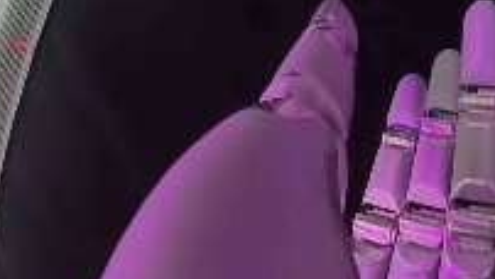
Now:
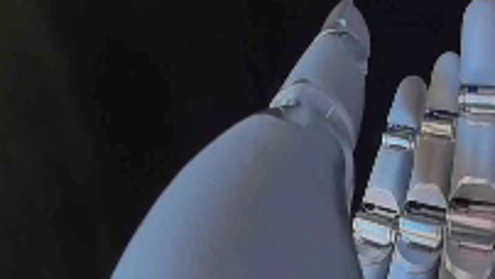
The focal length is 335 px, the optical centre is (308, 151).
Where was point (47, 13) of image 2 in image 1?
[99, 85]
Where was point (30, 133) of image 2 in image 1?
[98, 205]
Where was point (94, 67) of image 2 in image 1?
[153, 130]
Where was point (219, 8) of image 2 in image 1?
[272, 46]
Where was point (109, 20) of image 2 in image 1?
[162, 81]
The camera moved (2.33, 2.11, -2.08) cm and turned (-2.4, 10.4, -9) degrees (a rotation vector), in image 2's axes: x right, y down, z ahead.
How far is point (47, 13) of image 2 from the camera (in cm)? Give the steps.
Match in image 1: (99, 85)
Lens distortion: too large to triangulate
Depth ≈ 68.5 cm
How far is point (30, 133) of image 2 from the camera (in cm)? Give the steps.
Match in image 1: (98, 205)
Lens distortion: too large to triangulate
Depth ≈ 65.1 cm
